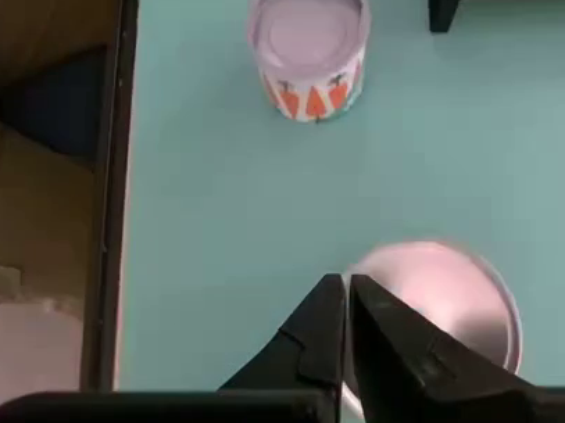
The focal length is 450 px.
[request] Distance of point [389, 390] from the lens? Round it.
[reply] 7 cm from the camera.
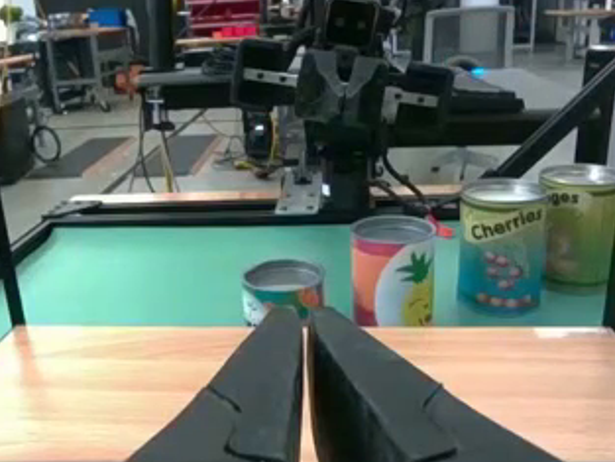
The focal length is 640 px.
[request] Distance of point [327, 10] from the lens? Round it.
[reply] 56 cm from the camera.
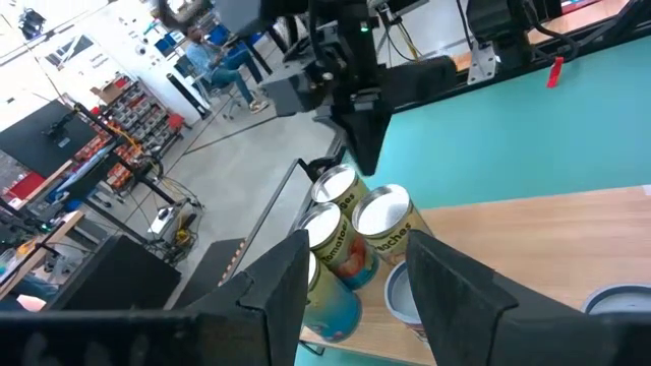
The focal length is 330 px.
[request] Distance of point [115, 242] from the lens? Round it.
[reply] 225 cm from the camera.
